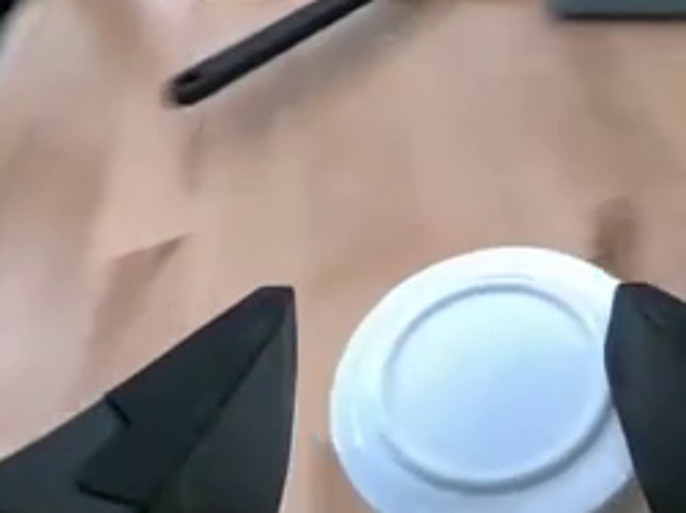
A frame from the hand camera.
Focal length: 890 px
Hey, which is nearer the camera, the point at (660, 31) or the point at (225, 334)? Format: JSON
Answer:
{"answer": "point at (225, 334)"}
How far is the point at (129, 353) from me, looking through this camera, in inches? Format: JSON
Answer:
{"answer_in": 11.5}
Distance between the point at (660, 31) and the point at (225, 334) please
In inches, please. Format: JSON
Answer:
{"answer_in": 10.2}
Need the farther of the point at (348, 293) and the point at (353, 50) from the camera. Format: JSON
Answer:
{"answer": "point at (353, 50)"}
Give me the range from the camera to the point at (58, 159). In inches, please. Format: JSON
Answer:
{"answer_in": 15.1}
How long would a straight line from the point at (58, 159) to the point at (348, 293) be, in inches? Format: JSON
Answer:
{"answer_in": 6.7}
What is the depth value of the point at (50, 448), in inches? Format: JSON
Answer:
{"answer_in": 2.7}
